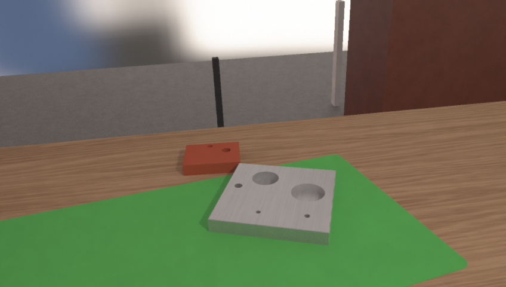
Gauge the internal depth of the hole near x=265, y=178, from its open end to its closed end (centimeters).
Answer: 1.2
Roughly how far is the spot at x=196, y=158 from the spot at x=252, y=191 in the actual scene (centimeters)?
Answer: 11.4
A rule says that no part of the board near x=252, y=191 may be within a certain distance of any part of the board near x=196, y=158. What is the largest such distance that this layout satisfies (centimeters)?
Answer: 0.4
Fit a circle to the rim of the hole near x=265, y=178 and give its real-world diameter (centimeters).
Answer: 3.2
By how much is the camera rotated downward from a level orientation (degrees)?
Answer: 25
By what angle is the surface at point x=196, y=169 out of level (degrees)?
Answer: 90
